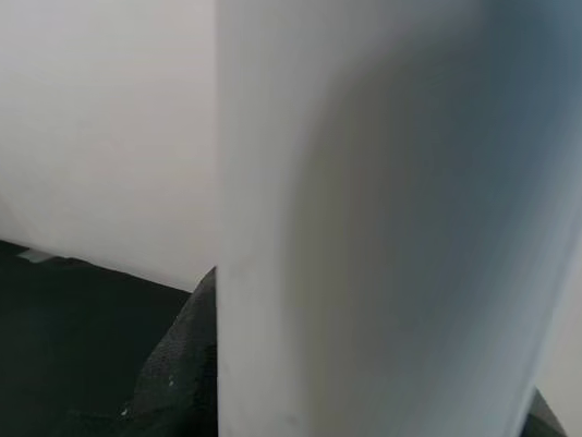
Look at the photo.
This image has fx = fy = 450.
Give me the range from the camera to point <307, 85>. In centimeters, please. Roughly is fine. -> 5cm.
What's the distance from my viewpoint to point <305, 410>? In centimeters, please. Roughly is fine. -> 6cm.
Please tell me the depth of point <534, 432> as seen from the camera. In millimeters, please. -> 66mm.
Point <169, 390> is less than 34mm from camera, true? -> No.
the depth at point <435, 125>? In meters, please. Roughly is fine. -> 0.05m.
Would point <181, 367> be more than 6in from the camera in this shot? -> No.
